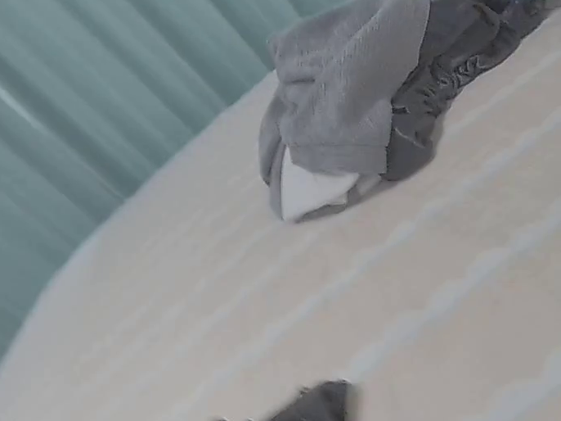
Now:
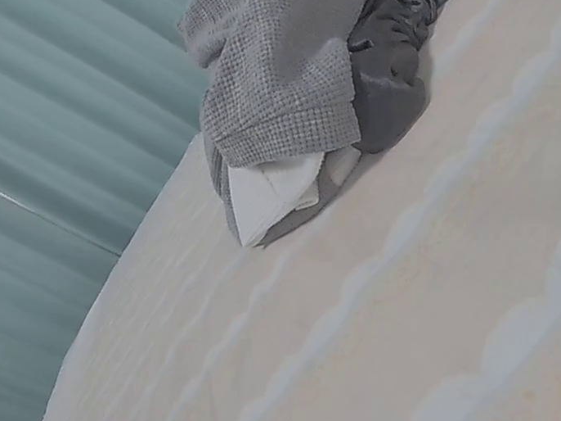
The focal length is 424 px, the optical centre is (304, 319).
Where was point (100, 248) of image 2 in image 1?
[103, 187]
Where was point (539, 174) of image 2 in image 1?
[479, 221]
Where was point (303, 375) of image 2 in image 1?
[321, 306]
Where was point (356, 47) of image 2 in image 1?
[397, 109]
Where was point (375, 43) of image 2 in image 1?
[410, 110]
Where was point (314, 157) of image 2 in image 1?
[352, 175]
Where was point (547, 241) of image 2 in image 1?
[472, 255]
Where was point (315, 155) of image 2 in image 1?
[353, 174]
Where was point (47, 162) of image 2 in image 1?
[75, 96]
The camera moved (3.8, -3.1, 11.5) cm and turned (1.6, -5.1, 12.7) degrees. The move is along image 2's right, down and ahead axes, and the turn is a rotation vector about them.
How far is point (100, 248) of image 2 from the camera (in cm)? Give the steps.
In image 1: (103, 187)
Lens distortion: too large to triangulate
Depth ≈ 158.6 cm
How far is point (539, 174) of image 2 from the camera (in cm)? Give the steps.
In image 1: (479, 221)
Lens distortion: too large to triangulate
Depth ≈ 12.5 cm
